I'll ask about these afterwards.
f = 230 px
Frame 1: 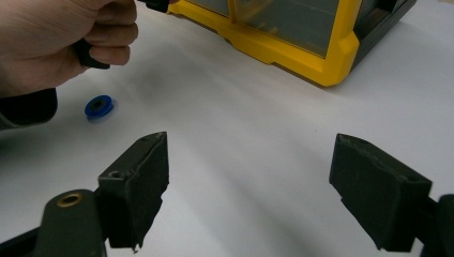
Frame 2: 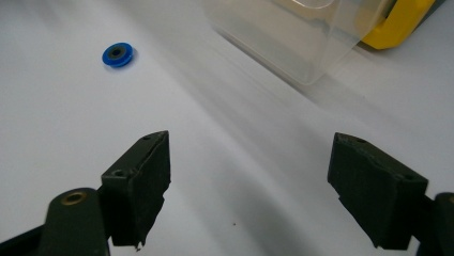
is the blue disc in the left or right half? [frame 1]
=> Left.
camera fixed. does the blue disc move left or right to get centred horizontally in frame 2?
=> Right.
